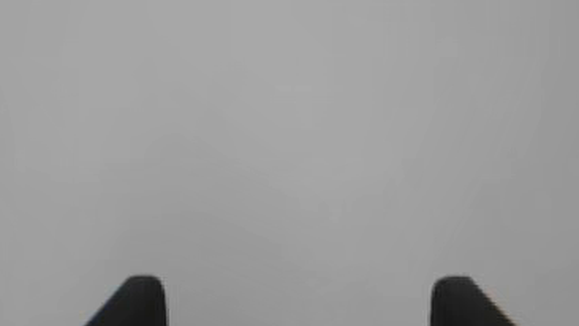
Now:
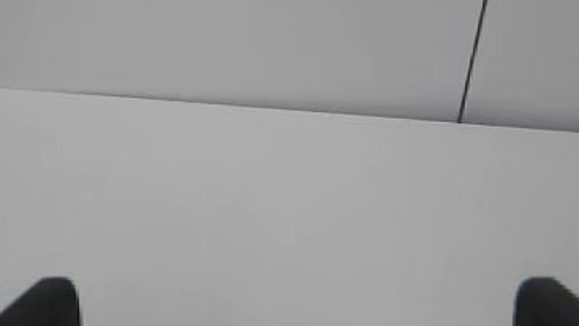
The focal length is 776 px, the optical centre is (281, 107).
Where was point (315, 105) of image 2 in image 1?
out of view
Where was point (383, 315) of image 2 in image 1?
out of view
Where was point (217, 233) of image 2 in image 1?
out of view
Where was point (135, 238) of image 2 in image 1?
out of view
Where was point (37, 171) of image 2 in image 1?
out of view
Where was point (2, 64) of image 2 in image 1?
out of view
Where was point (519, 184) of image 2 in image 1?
out of view
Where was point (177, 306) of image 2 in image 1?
out of view
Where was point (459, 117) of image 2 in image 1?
out of view
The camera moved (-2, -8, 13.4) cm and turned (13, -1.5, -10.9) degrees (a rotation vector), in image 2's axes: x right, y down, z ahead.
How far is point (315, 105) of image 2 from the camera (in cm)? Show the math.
Same point in image 1: out of view, so can't triangulate
Depth ≈ 60.7 cm
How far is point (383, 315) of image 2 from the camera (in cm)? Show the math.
Same point in image 1: out of view, so can't triangulate
Depth ≈ 44.3 cm
